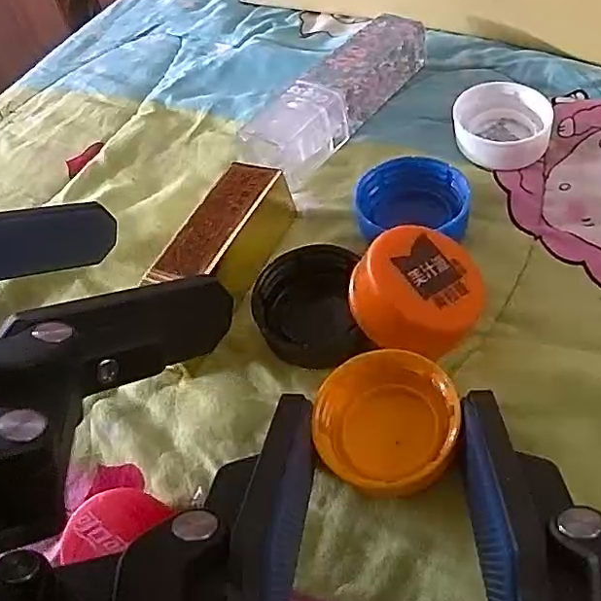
- To help someone find the blue cap located at (408, 189), should I tell them to look right of the white cap located at (501, 119) in the image?
(A) yes
(B) no
- (B)
- Two claims: the blue cap located at (408, 189) is to the left of the white cap located at (501, 119), or the blue cap located at (408, 189) is to the right of the white cap located at (501, 119), from the camera's view. Which direction appears in the false claim: right or left?
(A) right
(B) left
- (A)
- With image rows numbered from the top starting at zero, is the row number of the orange cap located at (414, 295) smaller than that of the blue cap located at (408, 189)?
(A) yes
(B) no
- (B)
- Sliding a ruler held flat across the picture from its top edge downward, which of the white cap located at (501, 119) or the orange cap located at (414, 295) does the ruler reach first?
(A) the white cap
(B) the orange cap
- (A)
